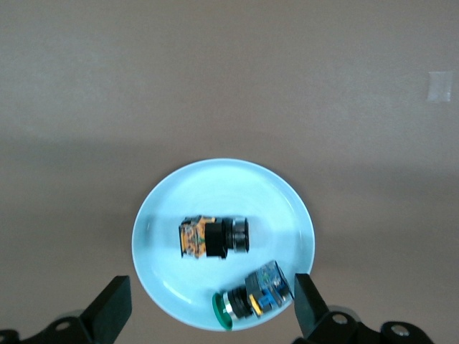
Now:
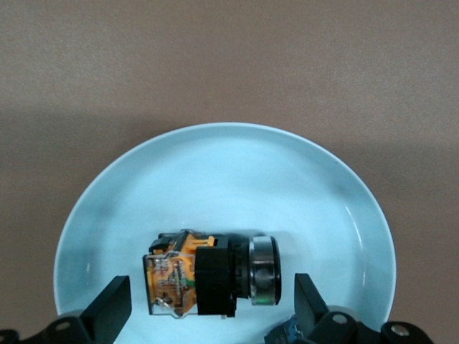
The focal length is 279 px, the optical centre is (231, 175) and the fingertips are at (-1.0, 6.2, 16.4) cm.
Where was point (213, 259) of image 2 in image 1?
[213, 228]
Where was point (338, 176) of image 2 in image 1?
[281, 186]
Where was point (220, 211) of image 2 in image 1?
[218, 204]
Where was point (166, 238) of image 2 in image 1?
[189, 218]
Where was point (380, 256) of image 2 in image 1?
[306, 228]
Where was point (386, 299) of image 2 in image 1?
[311, 253]
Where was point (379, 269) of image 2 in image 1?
[307, 236]
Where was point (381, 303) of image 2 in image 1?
[309, 255]
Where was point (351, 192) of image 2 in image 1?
[289, 194]
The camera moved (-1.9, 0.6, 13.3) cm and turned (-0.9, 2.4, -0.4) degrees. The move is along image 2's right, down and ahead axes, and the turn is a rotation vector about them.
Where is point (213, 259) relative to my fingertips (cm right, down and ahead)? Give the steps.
Match in image 1: (213, 228)
Lens distortion: small
With the camera's turn undone = (213, 228) rotated by (0.9, -2.4, 0.4) degrees = (201, 223)
Disparity in y = 223 - 259 = -36 px
Pixels from centre = 223 - 175 = 48 px
Depth = (focal length * move down - pixels from centre * move ahead) / disparity = (279 * 0.6 - 48 * 13.3) / (-36) = (167.4 - 638.4) / (-36) = -471 / (-36) = 13.1 cm
Right of the camera = (x - centre x) * depth / focal length = (213 - 231) * 13.1 / 279 = -0.8 cm
Down from the camera = (y - centre y) * depth / focal length = (259 - 175) * 13.1 / 279 = 3.9 cm
From the fingertips = (right, down, depth) - fingertips = (-0.8, 3.9, 13.1) - (-1.0, 6.2, 16.4) = (0.2, -2.3, -3.3) cm
Would the fingertips close on that exact spot? no
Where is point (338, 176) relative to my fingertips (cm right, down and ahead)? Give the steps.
Match in image 1: (281, 186)
Lens distortion: small
With the camera's turn undone = (281, 186) rotated by (0.9, -2.4, 0.4) degrees = (269, 182)
Disparity in x = 269 - 338 = -69 px
Pixels from centre = 269 - 231 = 38 px
Depth = (focal length * move right - pixels from centre * move ahead) / disparity = (279 * (-1.9) - 38 * 13.3) / (-69) = (-530.1 - 505.4) / (-69) = -1035.5 / (-69) = 15.0 cm
Right of the camera = (x - centre x) * depth / focal length = (338 - 231) * 15.0 / 279 = 5.8 cm
Down from the camera = (y - centre y) * depth / focal length = (176 - 175) * 15.0 / 279 = 0.1 cm
From the fingertips = (right, down, depth) - fingertips = (5.8, 0.1, 15.0) - (-1.0, 6.2, 16.4) = (6.8, -6.1, -1.4) cm
Would the fingertips close on that exact spot? no
